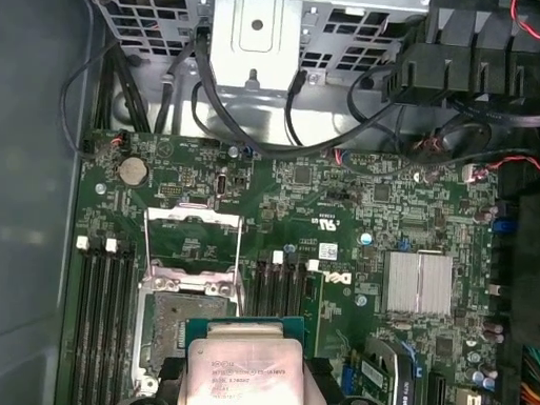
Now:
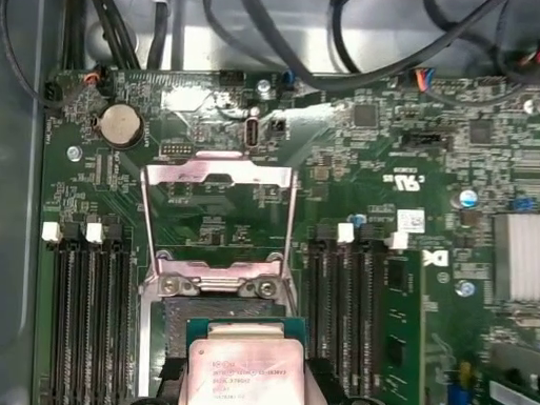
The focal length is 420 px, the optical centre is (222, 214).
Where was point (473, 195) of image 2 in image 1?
[369, 236]
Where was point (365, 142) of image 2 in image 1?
[301, 194]
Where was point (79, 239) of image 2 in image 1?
[100, 249]
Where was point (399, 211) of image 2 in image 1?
[320, 244]
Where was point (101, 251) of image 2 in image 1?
[114, 258]
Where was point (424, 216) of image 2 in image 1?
[337, 248]
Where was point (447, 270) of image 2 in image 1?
[350, 287]
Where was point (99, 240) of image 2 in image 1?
[114, 250]
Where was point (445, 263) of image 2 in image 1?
[349, 282]
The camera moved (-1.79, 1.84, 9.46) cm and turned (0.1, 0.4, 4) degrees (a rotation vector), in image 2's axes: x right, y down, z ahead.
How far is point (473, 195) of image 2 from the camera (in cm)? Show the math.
Same point in image 1: (369, 236)
Lens distortion: small
Without the rotation = (369, 236) rotated by (-0.1, -0.4, -4) degrees = (367, 226)
Shift in x = 367 − 473 = -106 px
Pixels from centre = 367 − 222 = 145 px
Depth = (focal length × move right − pixels from centre × move ahead) ÷ shift = (420 × (-1.79) − 145 × 9.46) ÷ (-106) = (-751.8 − 1371.7) ÷ (-106) = -2123.5 ÷ (-106) = 20.0 cm
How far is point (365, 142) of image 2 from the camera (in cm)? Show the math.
Same point in image 1: (301, 194)
Lens distortion: small
Without the rotation = (301, 194) rotated by (-0.1, -0.4, -4) degrees = (296, 189)
Shift in x = 296 − 365 = -69 px
Pixels from centre = 296 − 222 = 74 px
Depth = (focal length × move right − pixels from centre × move ahead) ÷ shift = (420 × (-1.79) − 74 × 9.46) ÷ (-69) = (-751.8 − 700.04) ÷ (-69) = -1451.84 ÷ (-69) = 21.0 cm
